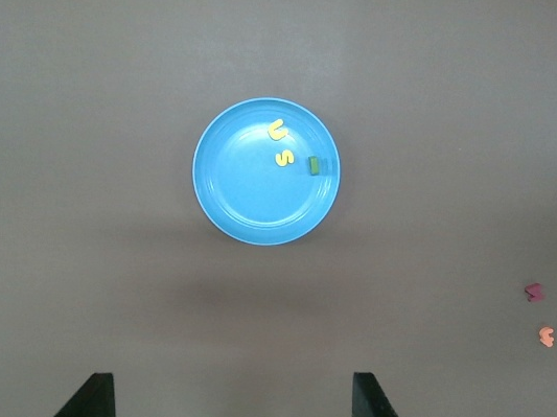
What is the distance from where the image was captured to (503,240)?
0.607 metres

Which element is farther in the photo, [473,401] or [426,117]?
[473,401]

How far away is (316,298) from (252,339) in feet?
0.381

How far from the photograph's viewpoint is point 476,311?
2.048ft

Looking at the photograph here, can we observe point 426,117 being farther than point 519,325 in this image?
No

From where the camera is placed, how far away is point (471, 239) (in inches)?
23.75

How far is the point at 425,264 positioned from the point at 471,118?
0.215 m

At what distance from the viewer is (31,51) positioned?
1.710 ft

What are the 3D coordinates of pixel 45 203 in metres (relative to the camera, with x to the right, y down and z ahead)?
(-0.329, -0.008, 0.555)

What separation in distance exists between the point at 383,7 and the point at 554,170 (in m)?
0.334

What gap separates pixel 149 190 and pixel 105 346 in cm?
25.3

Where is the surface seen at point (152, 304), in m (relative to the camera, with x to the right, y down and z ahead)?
(-0.189, 0.144, 0.590)

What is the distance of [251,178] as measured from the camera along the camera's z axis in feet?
1.838

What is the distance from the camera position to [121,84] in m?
0.535

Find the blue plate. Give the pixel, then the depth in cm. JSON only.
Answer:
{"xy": [248, 194], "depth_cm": 56.3}

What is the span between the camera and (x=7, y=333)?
0.584 m

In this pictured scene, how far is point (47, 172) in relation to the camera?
548 millimetres
